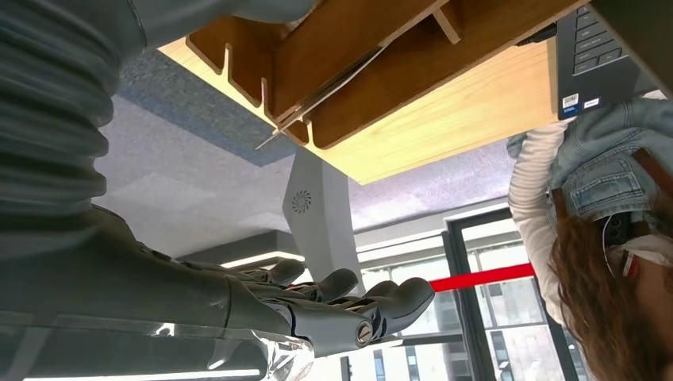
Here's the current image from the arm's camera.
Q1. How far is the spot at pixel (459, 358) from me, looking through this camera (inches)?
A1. 123.6 in

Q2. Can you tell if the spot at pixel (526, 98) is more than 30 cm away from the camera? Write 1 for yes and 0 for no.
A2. 1

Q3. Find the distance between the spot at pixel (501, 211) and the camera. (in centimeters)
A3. 323.9 cm

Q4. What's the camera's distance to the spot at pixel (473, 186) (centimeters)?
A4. 278.6 cm

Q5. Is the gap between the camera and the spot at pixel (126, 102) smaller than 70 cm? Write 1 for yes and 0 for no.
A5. 0

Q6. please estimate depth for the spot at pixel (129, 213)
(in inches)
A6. 104.8 in

